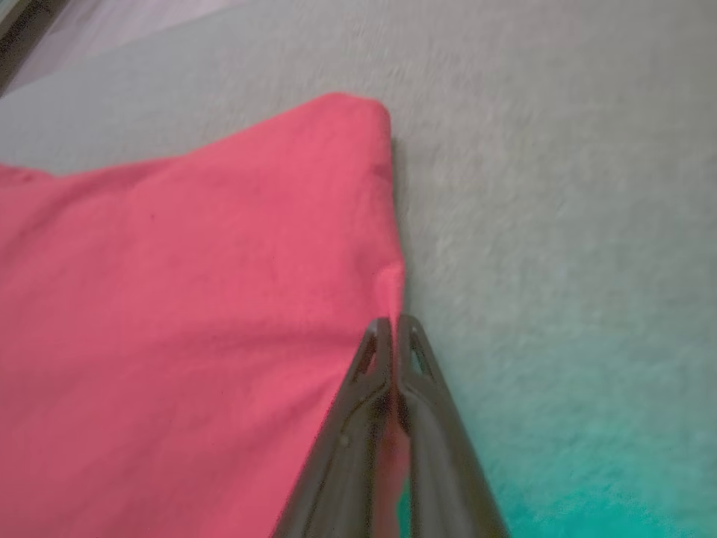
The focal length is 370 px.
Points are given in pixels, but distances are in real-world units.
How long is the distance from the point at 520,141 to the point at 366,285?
70 mm

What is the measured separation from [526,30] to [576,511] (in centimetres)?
16.3

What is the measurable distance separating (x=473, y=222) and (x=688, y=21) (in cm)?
10.5

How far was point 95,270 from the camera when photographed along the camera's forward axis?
138 millimetres

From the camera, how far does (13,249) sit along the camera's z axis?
150 millimetres

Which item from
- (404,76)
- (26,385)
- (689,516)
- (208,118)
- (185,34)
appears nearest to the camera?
(689,516)

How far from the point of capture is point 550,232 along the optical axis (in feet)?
0.336

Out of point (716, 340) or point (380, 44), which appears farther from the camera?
point (380, 44)

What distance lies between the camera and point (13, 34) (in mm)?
1911

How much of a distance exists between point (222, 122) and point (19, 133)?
9.64 inches

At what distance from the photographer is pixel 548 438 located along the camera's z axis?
0.270ft

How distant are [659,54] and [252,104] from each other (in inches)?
6.53

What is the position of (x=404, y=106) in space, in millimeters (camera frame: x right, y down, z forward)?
(18, -63, 146)

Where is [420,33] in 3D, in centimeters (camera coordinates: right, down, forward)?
(2.7, -10.3, 16.6)

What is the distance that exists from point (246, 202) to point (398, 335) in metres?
0.075

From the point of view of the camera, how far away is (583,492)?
0.075 m

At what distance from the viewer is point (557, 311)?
0.305 ft

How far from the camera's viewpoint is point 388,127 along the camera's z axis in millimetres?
127

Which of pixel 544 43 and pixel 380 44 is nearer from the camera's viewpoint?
pixel 544 43

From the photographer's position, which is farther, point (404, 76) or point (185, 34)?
point (185, 34)

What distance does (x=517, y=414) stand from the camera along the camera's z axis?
0.285 ft

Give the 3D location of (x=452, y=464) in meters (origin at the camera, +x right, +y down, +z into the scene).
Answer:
(0.015, 0.032, 0.057)

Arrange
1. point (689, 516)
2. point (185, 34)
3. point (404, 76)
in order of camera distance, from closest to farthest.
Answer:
point (689, 516) < point (404, 76) < point (185, 34)
